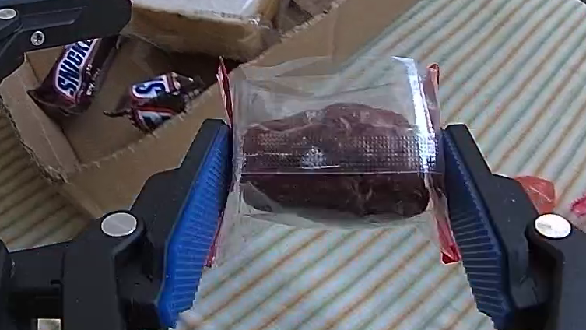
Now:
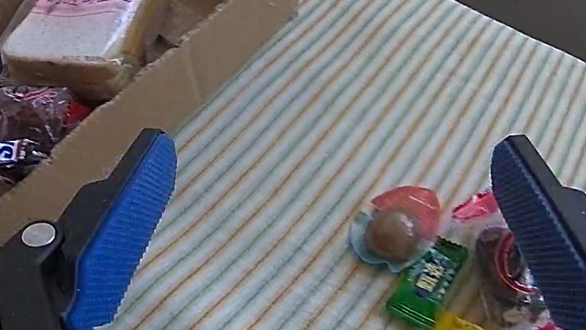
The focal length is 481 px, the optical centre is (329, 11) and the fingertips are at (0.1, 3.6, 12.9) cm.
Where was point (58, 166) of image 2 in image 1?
[192, 120]
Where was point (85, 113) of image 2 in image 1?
[226, 69]
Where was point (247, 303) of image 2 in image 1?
[359, 276]
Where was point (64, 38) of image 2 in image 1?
out of view
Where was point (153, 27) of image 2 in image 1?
out of view
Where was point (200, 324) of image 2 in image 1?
[309, 294]
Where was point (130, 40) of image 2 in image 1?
[266, 0]
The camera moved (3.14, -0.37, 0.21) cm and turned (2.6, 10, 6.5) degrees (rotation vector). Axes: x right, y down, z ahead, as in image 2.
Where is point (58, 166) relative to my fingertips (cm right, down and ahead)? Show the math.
Same point in image 1: (192, 120)
Lens distortion: too large to triangulate
Estimated depth ≈ 17.3 cm
Right of the camera ≈ -11.5 cm
Down from the camera ≈ 6.6 cm
From the fingertips = (right, down, depth) − fingertips = (-11.5, 6.6, 17.3) − (0.1, 3.6, 12.9) = (-11.6, 3.0, 4.4) cm
Between the fingers? no
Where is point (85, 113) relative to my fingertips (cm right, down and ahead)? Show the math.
Same point in image 1: (226, 69)
Lens distortion: too large to triangulate
Estimated depth ≈ 22.0 cm
Right of the camera ≈ -12.5 cm
Down from the camera ≈ 5.2 cm
From the fingertips = (right, down, depth) − fingertips = (-12.5, 5.2, 22.0) − (0.1, 3.6, 12.9) = (-12.6, 1.6, 9.1) cm
Between the fingers? no
